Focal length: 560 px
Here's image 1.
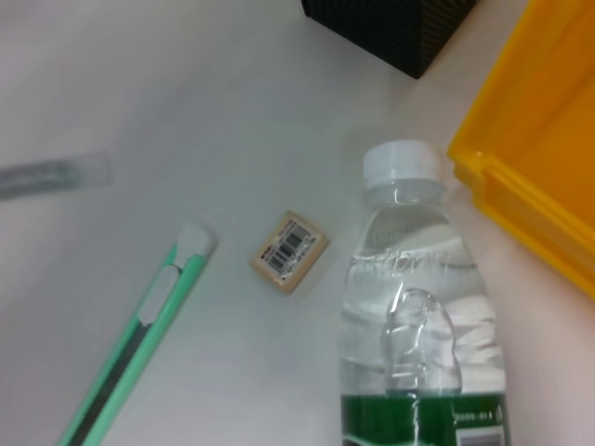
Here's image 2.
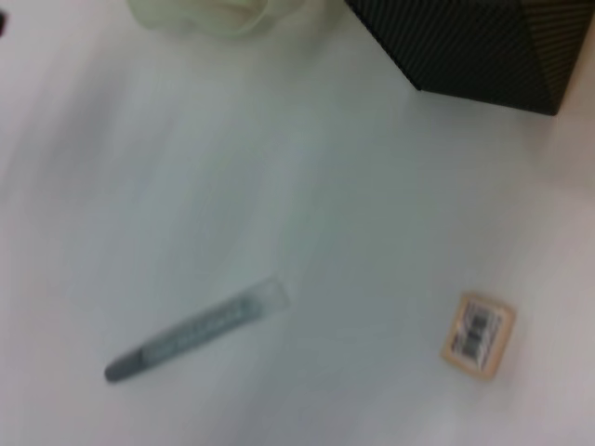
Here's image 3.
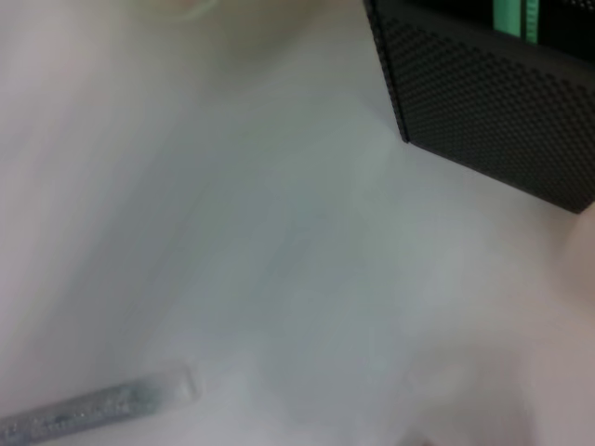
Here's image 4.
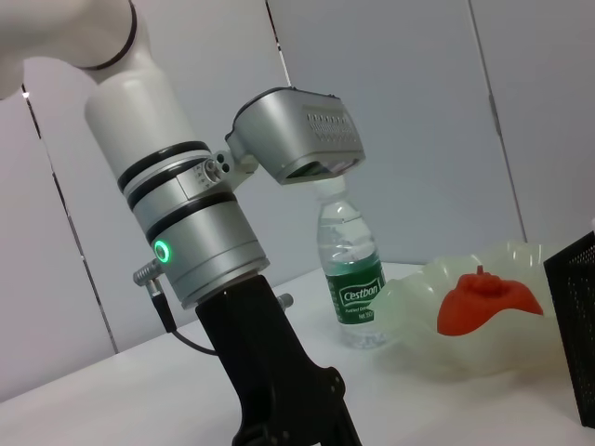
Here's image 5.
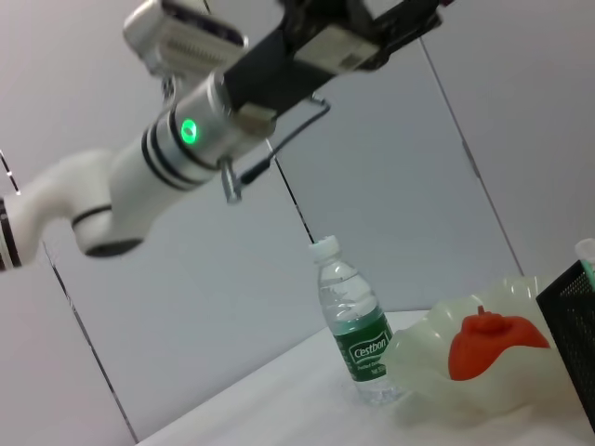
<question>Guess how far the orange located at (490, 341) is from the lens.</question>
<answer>Maybe 47.9 cm.</answer>
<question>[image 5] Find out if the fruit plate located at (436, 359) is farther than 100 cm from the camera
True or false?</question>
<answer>False.</answer>
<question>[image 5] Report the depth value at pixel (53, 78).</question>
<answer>Maybe 86.2 cm.</answer>
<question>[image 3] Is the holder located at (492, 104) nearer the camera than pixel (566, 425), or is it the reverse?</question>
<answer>It looks like the holder located at (492, 104) is nearer.</answer>
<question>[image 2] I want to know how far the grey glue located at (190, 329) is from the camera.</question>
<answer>Approximately 32.3 cm.</answer>
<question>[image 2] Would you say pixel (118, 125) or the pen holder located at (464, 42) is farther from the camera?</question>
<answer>Pixel (118, 125) is the more distant one.</answer>
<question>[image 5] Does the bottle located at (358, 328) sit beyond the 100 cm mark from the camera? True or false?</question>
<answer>False.</answer>
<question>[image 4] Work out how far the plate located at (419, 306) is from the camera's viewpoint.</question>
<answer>55.9 cm or so.</answer>
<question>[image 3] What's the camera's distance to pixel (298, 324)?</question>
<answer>It's 22.1 cm away.</answer>
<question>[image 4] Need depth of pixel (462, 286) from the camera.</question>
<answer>The camera is 48.7 cm from pixel (462, 286).</answer>
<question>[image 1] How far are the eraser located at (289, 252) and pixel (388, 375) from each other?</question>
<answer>Roughly 8.5 cm in a straight line.</answer>
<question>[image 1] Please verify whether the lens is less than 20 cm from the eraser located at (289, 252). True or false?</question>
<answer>False.</answer>
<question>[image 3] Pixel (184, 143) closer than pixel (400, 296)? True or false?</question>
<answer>False.</answer>
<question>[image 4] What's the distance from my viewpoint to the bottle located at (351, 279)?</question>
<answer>Somewhere near 55.9 cm.</answer>
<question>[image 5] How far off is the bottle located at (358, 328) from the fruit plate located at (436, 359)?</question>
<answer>My estimate is 8.2 cm.</answer>
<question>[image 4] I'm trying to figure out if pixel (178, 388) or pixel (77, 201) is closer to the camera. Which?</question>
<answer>It looks like pixel (178, 388) is nearer.</answer>
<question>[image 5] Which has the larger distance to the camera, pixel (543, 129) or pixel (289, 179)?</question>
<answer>It would be pixel (289, 179).</answer>
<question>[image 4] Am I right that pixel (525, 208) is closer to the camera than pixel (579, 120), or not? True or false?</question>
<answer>False.</answer>
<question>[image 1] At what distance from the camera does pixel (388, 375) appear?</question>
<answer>It's 18.1 cm away.</answer>
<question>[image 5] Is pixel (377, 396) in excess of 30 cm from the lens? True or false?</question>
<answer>True.</answer>
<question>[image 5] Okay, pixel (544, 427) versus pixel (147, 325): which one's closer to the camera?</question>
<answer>I'd say pixel (544, 427).</answer>
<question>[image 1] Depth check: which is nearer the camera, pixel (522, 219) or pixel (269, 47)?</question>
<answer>Pixel (522, 219), by the look of it.</answer>
